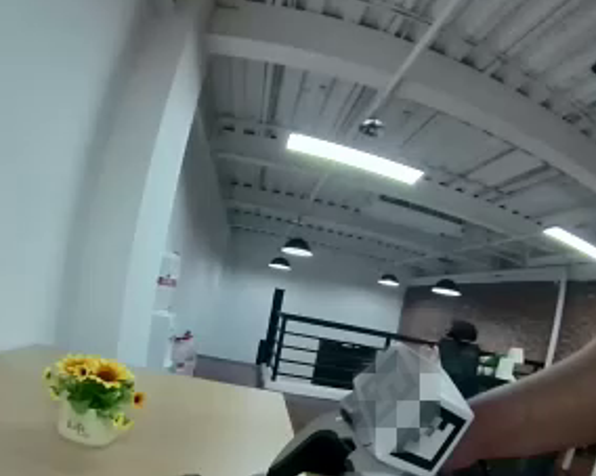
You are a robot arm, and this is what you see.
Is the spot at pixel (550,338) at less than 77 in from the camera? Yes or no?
no
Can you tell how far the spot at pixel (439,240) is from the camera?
4862 mm
